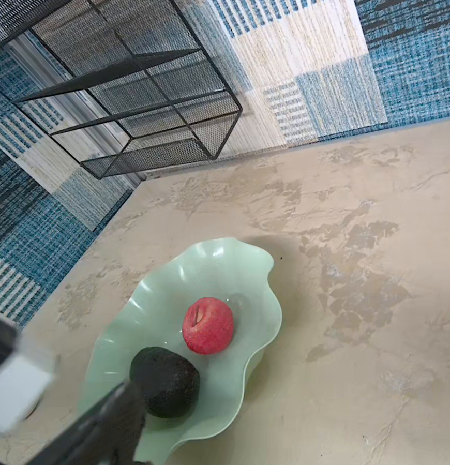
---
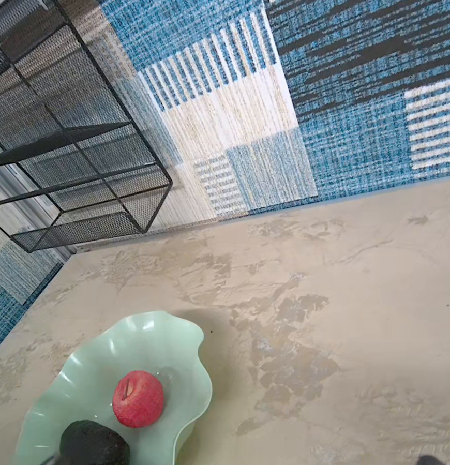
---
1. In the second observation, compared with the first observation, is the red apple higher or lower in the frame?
lower
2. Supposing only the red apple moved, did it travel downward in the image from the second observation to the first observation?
no
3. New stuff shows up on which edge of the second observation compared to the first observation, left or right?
right
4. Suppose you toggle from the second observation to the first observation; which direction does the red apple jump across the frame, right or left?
right
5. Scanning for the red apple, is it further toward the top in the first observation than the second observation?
yes
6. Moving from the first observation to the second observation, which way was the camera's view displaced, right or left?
right
